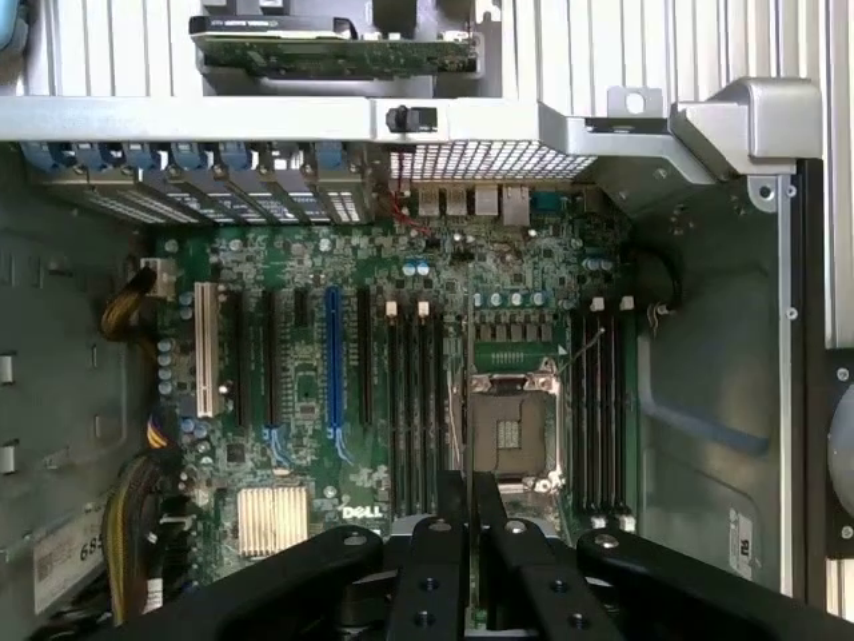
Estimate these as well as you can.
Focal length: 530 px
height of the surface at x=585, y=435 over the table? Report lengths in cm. 0.0 cm
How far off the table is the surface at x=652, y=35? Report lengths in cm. 0.0 cm
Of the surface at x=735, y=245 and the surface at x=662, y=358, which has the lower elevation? the surface at x=662, y=358
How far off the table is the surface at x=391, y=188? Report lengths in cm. 4.0 cm
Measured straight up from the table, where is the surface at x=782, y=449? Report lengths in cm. 14.9 cm
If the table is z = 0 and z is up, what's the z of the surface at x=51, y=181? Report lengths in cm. 11.8 cm
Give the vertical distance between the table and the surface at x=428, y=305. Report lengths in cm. 2.3 cm
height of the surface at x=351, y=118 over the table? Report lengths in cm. 16.2 cm
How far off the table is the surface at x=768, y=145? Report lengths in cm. 16.0 cm
